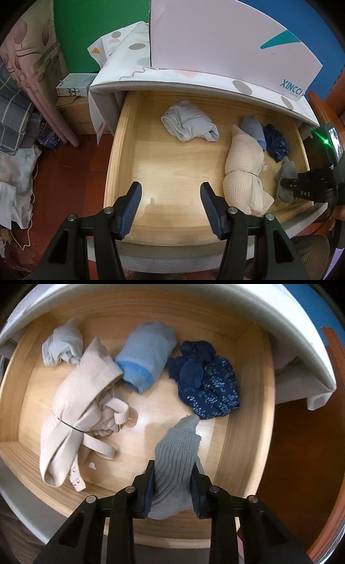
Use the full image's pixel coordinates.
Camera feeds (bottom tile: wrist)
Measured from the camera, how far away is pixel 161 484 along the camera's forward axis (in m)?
0.100

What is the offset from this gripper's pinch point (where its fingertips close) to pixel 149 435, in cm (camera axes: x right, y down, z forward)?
(-2.8, -2.9, 3.4)

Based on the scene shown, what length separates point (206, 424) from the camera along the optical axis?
189 mm

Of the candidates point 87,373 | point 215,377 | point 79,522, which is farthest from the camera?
point 215,377

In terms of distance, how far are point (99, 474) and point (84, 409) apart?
11.2 centimetres

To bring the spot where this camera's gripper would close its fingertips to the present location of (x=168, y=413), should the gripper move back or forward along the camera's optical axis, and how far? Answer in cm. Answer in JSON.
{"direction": "forward", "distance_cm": 3.6}

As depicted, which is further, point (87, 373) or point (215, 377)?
point (215, 377)

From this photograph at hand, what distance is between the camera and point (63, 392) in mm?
85

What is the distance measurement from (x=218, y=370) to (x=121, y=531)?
174 millimetres

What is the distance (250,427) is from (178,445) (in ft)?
0.284

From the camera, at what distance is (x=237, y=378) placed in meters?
0.166

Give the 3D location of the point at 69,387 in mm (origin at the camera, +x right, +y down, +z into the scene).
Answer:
(-87, -37, 86)

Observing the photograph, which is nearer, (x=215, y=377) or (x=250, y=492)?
(x=250, y=492)

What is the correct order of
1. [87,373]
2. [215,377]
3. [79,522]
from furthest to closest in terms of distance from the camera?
[215,377] > [87,373] > [79,522]

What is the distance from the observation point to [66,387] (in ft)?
0.282

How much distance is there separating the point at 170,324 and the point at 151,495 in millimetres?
210

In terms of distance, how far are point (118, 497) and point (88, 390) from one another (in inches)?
3.25

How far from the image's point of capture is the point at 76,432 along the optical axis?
9.4 centimetres

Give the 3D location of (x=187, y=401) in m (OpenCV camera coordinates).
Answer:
(0.021, -0.035, 0.160)

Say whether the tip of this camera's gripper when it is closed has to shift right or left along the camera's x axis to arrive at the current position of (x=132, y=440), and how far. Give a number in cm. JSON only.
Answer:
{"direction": "left", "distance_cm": 4.9}

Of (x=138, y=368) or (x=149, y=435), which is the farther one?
(x=149, y=435)

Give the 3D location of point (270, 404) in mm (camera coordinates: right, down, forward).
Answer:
(99, -25, 103)

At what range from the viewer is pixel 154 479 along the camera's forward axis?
0.337ft

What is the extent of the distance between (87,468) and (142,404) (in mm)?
122

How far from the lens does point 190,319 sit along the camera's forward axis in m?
0.148

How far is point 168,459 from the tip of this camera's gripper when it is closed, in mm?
25

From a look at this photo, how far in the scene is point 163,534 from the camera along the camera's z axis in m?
0.113
